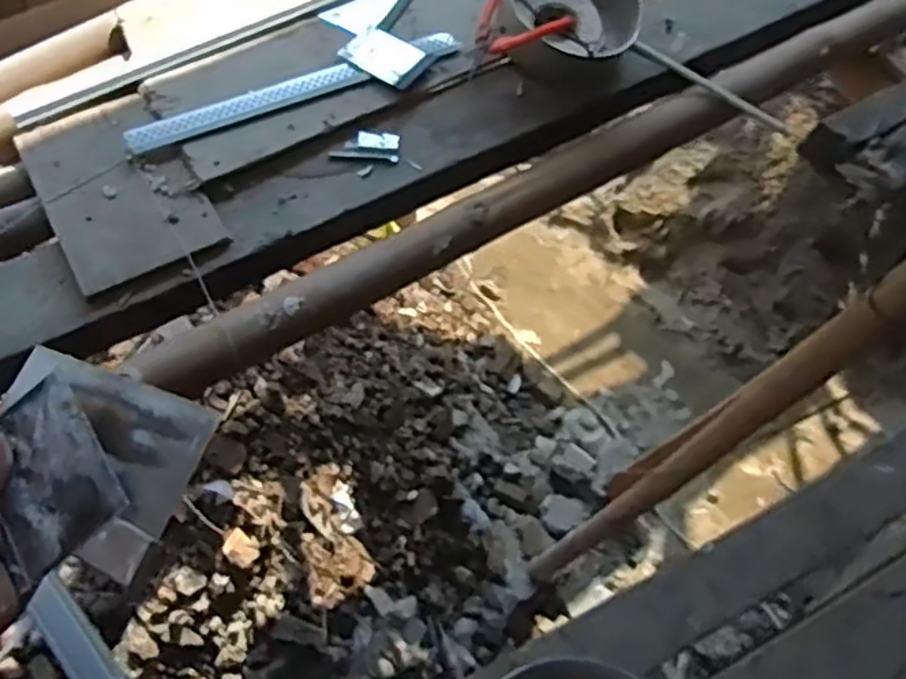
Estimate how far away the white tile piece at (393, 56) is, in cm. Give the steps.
Endpoints: (353, 39), (421, 75)
Actual span ≈ 9.9 cm
Apparent span = √((421 − 353)² + (75 − 39)²) = 77 px
Focal length ≈ 780 px
Depth = focal length × actual span / apparent span = 780 × 9.9 / 77 = 100.3 cm
